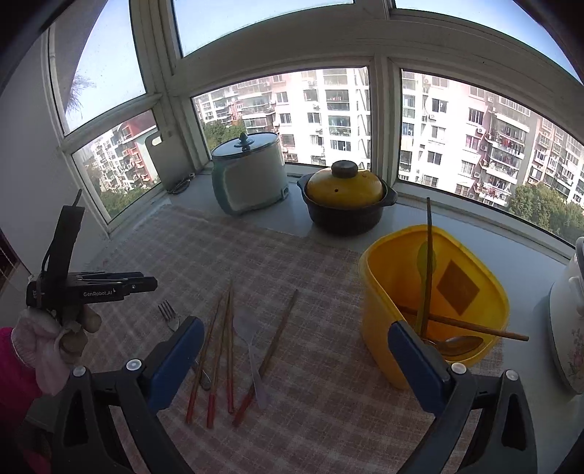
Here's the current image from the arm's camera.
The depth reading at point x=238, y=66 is 41 centimetres.
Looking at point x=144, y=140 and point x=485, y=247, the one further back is point x=144, y=140.
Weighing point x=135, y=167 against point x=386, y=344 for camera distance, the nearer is point x=386, y=344.
